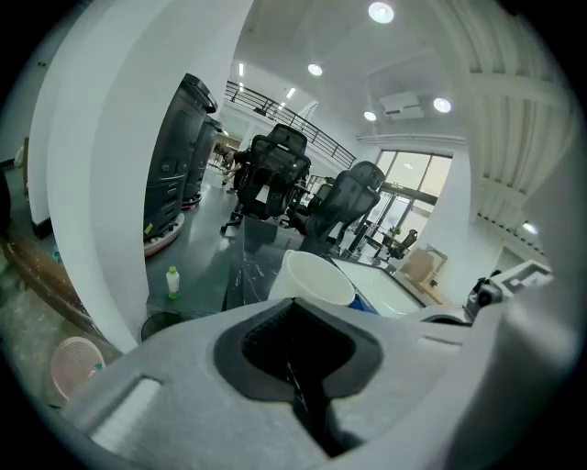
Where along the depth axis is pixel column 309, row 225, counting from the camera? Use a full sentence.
Pixel column 309, row 225 has a depth from the camera of 1.12m.

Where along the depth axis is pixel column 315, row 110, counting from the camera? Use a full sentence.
Pixel column 315, row 110 has a depth from the camera of 4.70m.

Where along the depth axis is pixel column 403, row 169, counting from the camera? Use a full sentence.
Pixel column 403, row 169 has a depth from the camera of 4.53m.

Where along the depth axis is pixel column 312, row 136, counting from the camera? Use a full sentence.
Pixel column 312, row 136 has a depth from the camera of 5.27m.

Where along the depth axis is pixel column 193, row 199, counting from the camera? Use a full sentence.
Pixel column 193, row 199 has a depth from the camera of 1.38m.

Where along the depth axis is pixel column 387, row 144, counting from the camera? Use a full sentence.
Pixel column 387, row 144 has a depth from the camera of 4.88m.

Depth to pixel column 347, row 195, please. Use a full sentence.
The camera depth at pixel column 347, row 195 is 0.98m.

